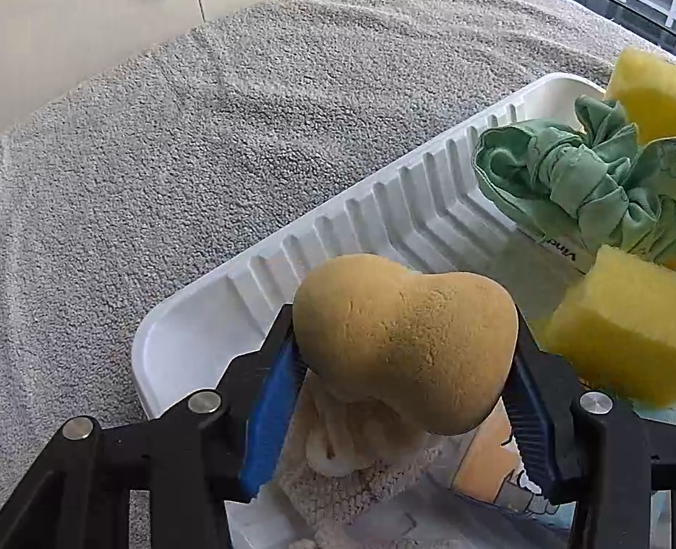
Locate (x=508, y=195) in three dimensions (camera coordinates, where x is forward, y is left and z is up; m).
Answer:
(0.153, -0.062, 0.028)

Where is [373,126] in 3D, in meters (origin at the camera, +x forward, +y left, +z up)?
(0.249, -0.020, 0.086)

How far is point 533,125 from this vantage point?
0.156m

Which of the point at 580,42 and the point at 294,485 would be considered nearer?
the point at 294,485

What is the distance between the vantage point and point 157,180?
0.242m

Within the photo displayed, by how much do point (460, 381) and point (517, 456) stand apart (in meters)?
0.060

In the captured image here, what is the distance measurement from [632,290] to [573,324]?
2.1 centimetres

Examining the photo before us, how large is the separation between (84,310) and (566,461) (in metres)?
0.214

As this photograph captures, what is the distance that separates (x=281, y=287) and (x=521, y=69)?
226mm

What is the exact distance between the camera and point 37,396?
0.577 ft

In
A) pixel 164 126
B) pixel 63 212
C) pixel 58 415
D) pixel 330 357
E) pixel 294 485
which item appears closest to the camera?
pixel 330 357

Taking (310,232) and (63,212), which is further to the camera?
(63,212)

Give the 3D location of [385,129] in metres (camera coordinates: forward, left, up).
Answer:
(0.246, -0.027, 0.083)

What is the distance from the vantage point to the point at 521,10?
0.315 metres

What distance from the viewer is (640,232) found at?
12.5 cm

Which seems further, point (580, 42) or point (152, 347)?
point (580, 42)

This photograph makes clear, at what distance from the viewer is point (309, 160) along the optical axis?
0.235 meters

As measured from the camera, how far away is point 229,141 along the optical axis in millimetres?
250

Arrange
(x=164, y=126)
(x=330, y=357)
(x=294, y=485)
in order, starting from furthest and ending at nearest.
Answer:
(x=164, y=126)
(x=294, y=485)
(x=330, y=357)

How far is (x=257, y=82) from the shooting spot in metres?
0.280

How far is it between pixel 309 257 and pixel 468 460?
0.100m

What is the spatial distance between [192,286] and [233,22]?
0.280 meters

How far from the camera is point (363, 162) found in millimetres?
234
